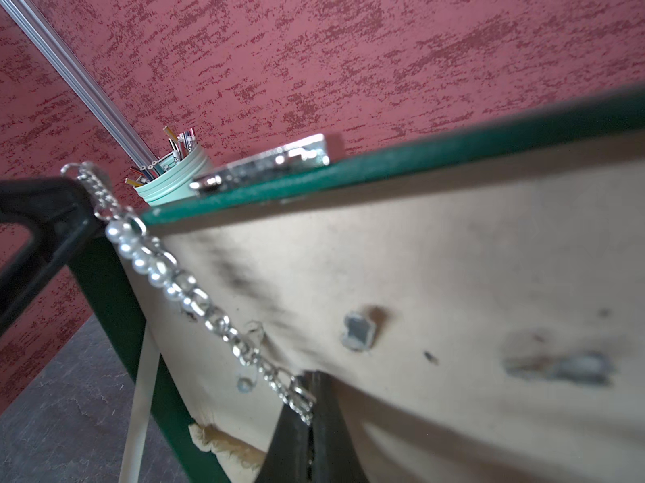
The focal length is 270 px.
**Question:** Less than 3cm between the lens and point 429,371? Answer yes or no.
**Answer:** No.

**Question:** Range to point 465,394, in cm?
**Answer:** Around 7.0cm.

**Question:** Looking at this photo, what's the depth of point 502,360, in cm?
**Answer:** Around 6.2cm.

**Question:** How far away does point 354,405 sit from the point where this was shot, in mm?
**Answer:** Around 89mm.

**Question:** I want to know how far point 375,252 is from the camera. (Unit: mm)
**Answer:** Around 65mm.

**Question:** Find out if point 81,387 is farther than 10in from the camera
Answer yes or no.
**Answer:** Yes.

